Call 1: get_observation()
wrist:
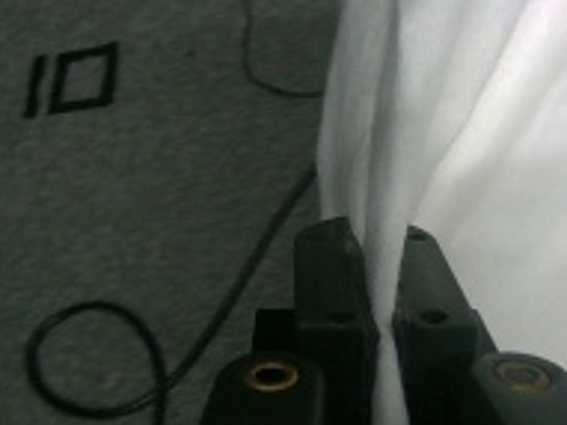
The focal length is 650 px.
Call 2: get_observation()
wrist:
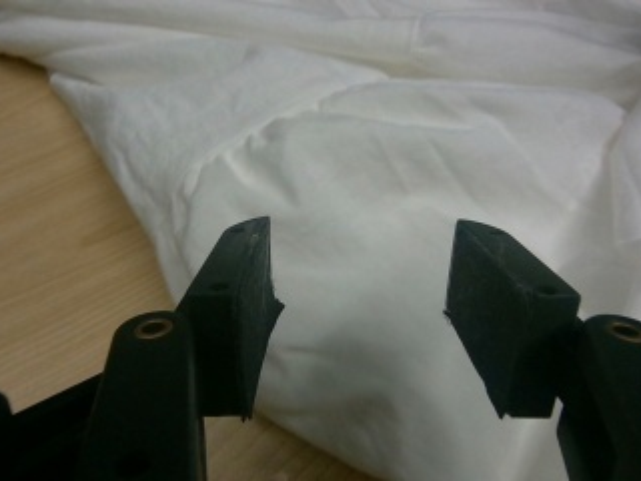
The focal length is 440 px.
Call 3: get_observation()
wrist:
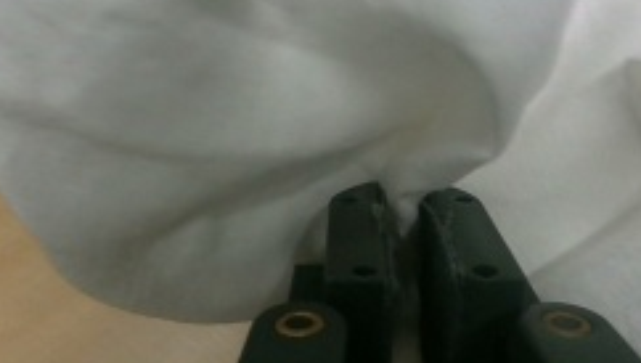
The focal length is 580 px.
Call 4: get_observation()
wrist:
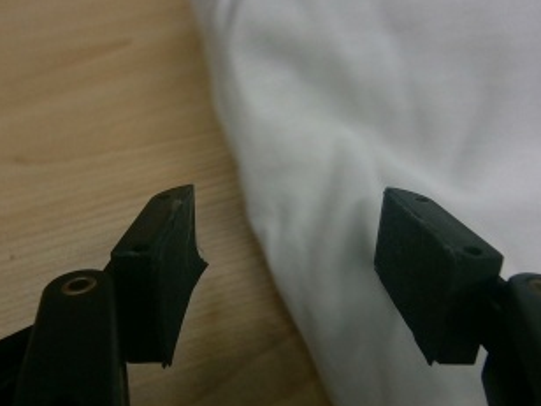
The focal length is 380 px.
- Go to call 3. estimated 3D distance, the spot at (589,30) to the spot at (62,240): 110 mm
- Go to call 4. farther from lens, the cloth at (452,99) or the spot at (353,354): The cloth at (452,99)
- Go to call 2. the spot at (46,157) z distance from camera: 231 mm
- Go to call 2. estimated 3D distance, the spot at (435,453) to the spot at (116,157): 194 mm
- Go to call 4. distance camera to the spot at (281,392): 109 mm
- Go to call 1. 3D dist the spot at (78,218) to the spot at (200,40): 331 mm
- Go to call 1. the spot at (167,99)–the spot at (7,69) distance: 298 mm
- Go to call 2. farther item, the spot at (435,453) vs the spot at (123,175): The spot at (123,175)
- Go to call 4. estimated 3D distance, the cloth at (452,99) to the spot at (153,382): 155 mm
